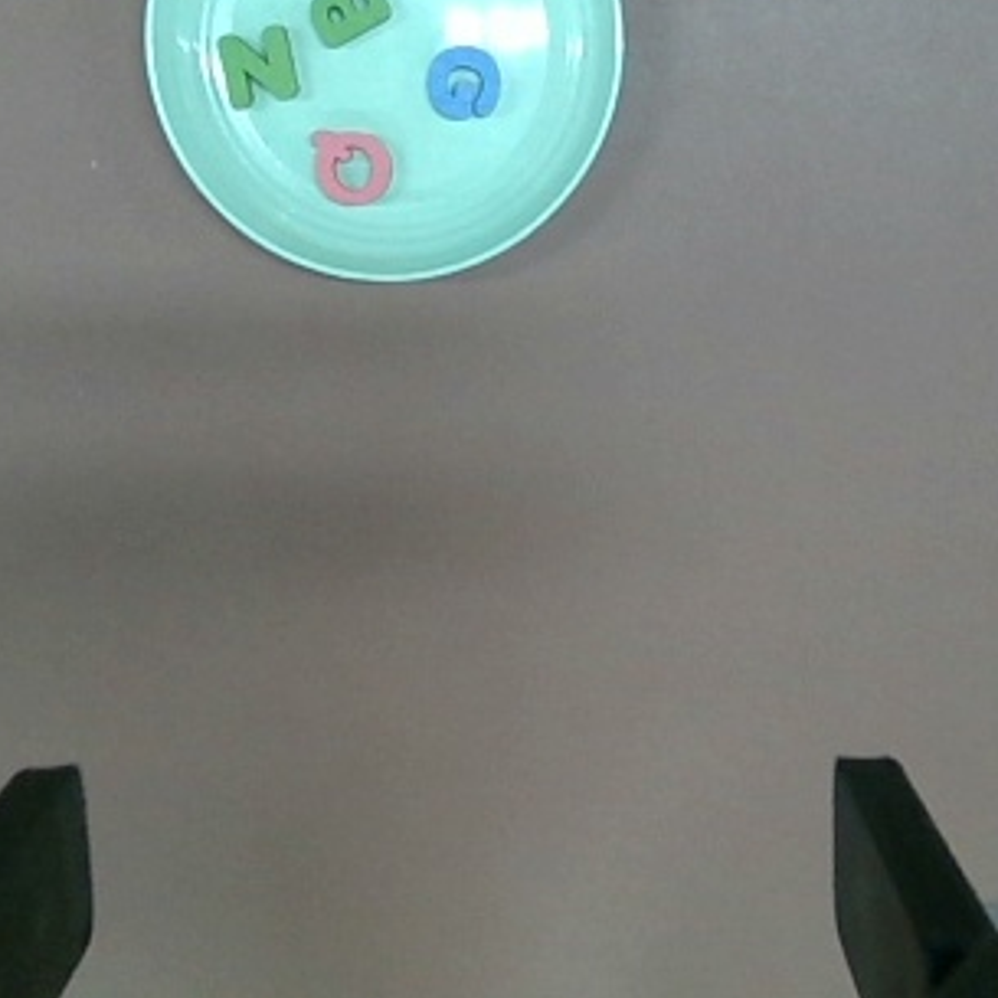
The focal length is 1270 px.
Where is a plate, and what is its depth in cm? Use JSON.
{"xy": [384, 37], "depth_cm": 54.4}
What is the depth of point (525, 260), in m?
0.561
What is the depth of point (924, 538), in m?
0.578
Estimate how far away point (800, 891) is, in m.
0.604
